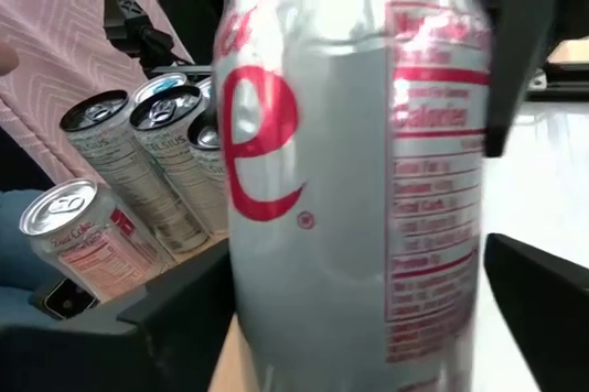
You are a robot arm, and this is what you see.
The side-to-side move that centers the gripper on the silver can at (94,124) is 18.1 cm left.
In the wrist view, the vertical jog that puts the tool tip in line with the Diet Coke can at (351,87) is 5.2 cm up.
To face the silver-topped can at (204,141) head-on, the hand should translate 8.6 cm left and 1.1 cm up.
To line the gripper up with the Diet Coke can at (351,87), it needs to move 0.6 cm left.
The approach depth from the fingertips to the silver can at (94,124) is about 16.6 cm.
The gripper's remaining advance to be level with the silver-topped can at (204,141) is 12.0 cm.
